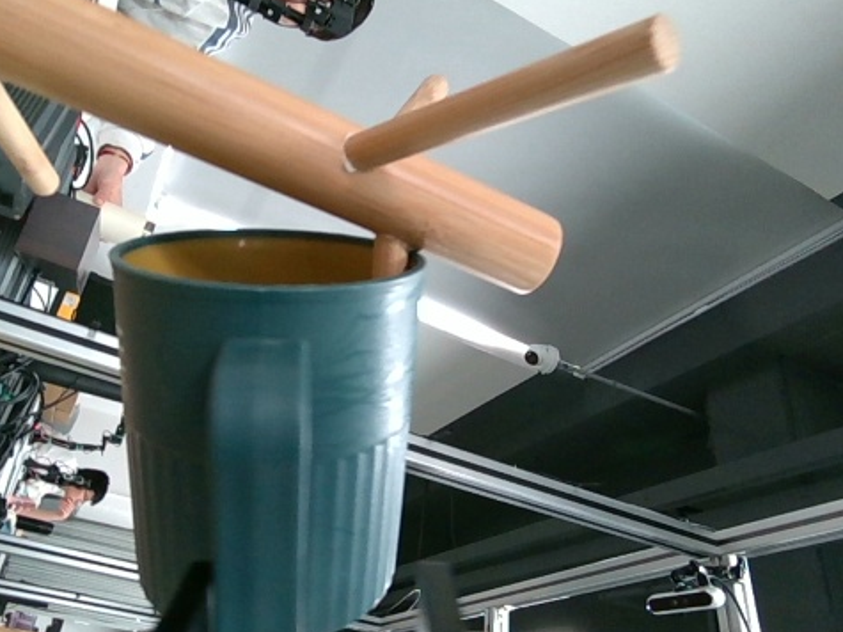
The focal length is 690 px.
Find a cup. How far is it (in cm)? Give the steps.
Location: (334, 437)
Opposite edges: (130, 461), (405, 451)
Size in pixels = sqrt((405 - 130)^2 + (461 - 451)^2) = 275 px
Actual size ≈ 6.3 cm
Distance from the camera = focal length * actual size / size in pixels = 690 * 6.3 / 275 = 15.8 cm
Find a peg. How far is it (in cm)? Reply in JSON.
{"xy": [512, 91], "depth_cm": 13.6}
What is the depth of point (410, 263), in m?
0.190
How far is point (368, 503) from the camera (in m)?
0.158
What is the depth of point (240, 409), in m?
0.128
